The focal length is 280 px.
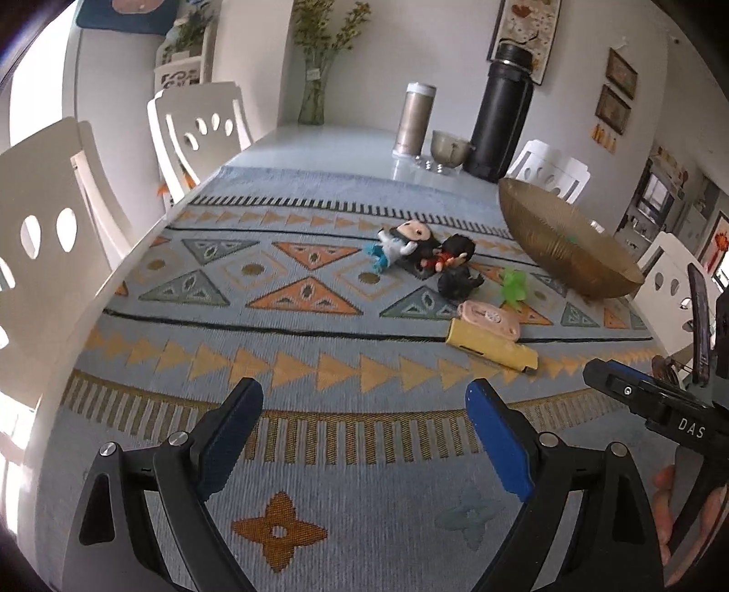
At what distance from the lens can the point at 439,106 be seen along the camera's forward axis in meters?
0.813

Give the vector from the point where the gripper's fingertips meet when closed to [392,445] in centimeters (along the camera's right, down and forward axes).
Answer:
(1.7, 4.1, 0.6)

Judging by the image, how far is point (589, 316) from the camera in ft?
0.857

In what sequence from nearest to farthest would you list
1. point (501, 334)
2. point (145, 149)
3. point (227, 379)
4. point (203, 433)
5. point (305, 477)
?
point (203, 433), point (305, 477), point (227, 379), point (501, 334), point (145, 149)

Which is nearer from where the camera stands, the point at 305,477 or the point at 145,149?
the point at 305,477

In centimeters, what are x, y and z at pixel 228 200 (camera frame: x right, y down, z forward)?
(-16.5, -12.9, 30.4)

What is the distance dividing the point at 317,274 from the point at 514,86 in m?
0.632

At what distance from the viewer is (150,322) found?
16.1cm

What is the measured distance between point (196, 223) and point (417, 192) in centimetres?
32.3

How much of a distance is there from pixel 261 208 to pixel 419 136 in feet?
1.530

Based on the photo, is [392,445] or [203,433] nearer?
[203,433]

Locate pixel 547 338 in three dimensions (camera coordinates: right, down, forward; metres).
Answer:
(0.174, 0.032, 0.219)

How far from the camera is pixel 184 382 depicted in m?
0.138

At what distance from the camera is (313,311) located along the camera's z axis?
0.198 meters

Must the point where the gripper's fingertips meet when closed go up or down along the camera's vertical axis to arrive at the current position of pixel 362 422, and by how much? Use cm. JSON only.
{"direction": "down", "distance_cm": 3.0}

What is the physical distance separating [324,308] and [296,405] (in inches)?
3.10

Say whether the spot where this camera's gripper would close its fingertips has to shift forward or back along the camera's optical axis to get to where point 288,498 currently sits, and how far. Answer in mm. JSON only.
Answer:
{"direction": "back", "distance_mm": 24}

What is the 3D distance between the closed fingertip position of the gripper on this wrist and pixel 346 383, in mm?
34

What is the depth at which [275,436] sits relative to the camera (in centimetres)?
12.9

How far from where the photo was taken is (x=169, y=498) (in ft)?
0.139

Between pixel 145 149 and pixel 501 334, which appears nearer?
pixel 501 334

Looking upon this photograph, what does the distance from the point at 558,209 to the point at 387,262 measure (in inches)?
15.15

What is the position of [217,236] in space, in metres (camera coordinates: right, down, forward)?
(-0.142, -0.067, 0.246)

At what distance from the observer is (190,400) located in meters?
0.131

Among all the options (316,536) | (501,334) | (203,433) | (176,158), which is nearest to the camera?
(203,433)

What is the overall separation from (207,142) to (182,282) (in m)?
0.551

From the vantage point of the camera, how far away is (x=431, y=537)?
0.328 ft
